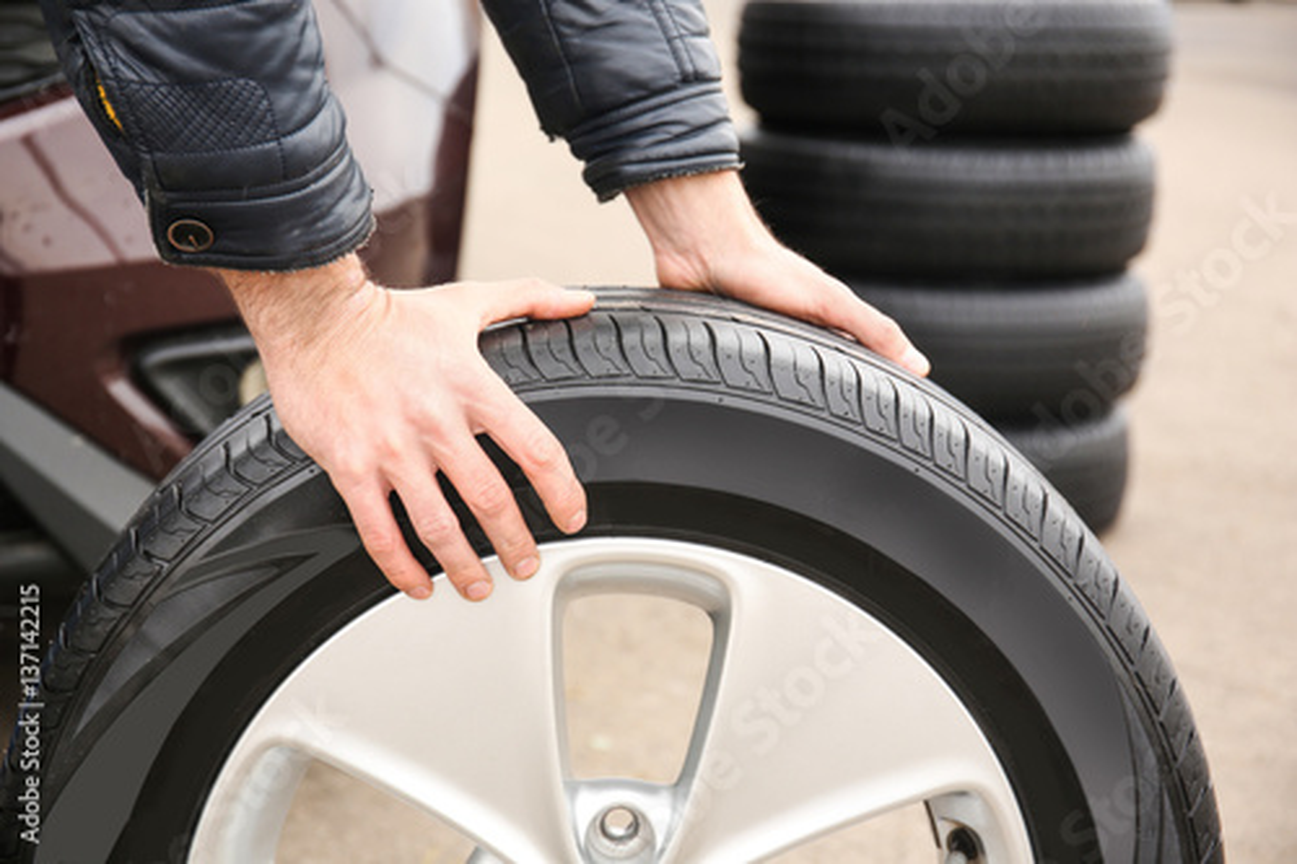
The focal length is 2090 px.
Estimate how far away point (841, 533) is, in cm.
114.2
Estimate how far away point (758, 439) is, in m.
1.143
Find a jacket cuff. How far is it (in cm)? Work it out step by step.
Pixel: (265, 221)
Edges: (154, 234), (369, 208)
Size in pixels = sqrt((369 - 154)^2 + (234 - 208)^2) = 217 px
Physical size ≈ 11.6 cm
Depth = focal length * physical size / size in pixels = 2090 * 11.6 / 217 = 111.7 cm
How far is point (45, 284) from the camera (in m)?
1.491
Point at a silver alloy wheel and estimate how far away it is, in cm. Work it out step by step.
Pixel: (520, 725)
Edges: (255, 725), (979, 732)
Size in pixels = sqrt((979 - 255)^2 + (732 - 725)^2) = 724 px
Physical size ≈ 40.5 cm
Depth = focal length * physical size / size in pixels = 2090 * 40.5 / 724 = 116.9 cm
